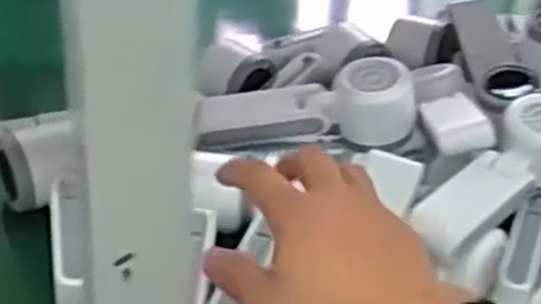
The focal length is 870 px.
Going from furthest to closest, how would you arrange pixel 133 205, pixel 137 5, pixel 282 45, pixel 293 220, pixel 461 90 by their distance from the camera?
1. pixel 282 45
2. pixel 461 90
3. pixel 293 220
4. pixel 133 205
5. pixel 137 5

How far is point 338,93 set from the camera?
651mm

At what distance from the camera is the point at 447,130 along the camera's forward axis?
0.61 metres

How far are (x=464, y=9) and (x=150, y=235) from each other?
1.676 ft

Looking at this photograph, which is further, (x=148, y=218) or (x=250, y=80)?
(x=250, y=80)

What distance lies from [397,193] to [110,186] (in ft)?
0.95

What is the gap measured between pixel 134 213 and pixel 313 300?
4.48 inches

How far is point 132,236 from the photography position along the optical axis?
349 millimetres

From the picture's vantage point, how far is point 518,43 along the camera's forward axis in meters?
0.75

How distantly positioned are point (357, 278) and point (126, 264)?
4.39 inches

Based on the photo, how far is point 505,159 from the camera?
60.8 cm

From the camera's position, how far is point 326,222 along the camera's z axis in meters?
0.43

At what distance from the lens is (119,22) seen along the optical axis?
0.953 ft

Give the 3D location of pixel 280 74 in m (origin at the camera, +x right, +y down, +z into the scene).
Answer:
(0.009, -0.068, 0.757)

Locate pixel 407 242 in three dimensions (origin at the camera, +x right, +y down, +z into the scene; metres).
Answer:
(0.067, 0.044, 0.424)

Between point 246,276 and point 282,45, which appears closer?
point 246,276

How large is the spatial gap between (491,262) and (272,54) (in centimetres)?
29.3

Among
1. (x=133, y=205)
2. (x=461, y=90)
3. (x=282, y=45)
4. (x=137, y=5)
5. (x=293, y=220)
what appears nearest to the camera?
(x=137, y=5)

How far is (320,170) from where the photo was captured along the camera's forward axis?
46.3 cm

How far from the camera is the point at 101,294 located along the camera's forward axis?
14.31 inches

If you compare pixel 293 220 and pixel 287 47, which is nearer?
pixel 293 220

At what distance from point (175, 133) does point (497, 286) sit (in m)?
0.33

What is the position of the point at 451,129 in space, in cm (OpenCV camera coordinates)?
(12.8, -1.6, 61.1)
